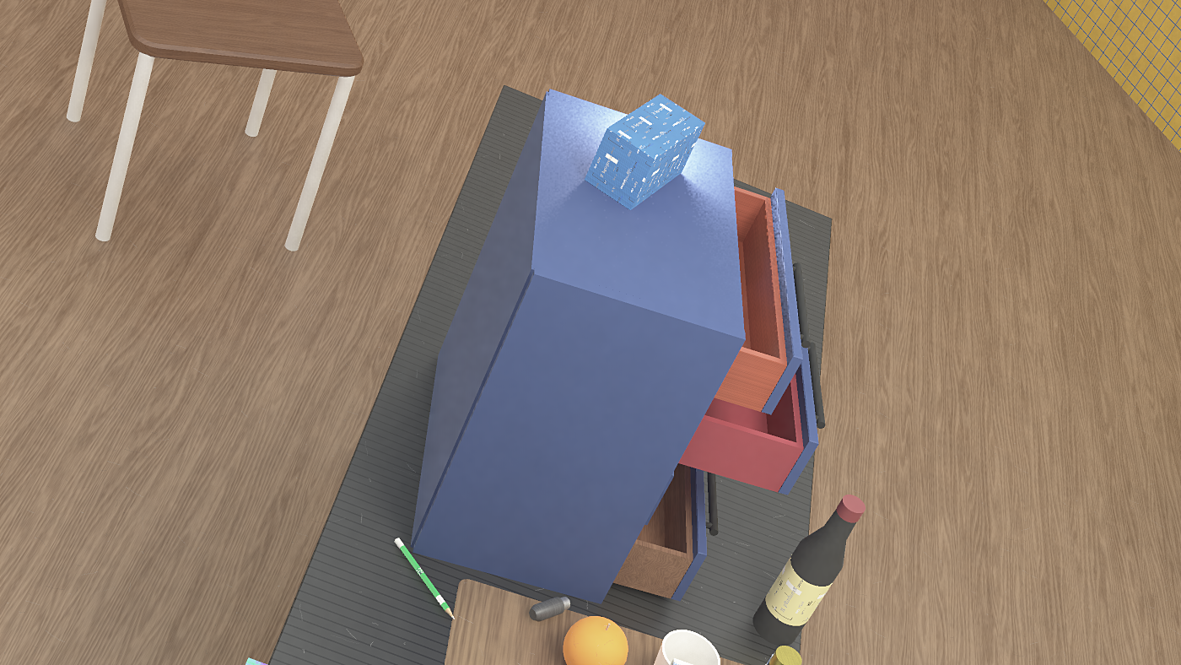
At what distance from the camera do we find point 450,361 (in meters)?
2.26

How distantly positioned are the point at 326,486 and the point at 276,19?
0.90 metres

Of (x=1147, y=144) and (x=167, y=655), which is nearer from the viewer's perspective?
(x=167, y=655)

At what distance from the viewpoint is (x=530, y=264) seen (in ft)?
6.16

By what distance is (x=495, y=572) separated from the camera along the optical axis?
83.91 inches

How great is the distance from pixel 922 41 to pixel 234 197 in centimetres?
260.3

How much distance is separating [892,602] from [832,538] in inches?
53.89

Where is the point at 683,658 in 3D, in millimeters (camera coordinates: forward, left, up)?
(2068, -109, -381)

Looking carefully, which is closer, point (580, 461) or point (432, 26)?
point (580, 461)

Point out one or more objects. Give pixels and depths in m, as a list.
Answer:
- bottle (807, 576): 2.144 m
- box (644, 151): 1.973 m

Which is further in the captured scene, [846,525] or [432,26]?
[432,26]

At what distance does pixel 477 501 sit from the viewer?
81.08 inches

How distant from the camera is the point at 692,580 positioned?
85.22 inches

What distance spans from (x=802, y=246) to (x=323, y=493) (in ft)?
3.08

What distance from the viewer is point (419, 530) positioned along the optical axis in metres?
2.10

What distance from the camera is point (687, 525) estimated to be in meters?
2.19

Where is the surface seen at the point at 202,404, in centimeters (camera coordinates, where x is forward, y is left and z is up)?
(316.3, 69.3, -12.9)

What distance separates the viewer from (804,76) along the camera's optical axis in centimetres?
499.6
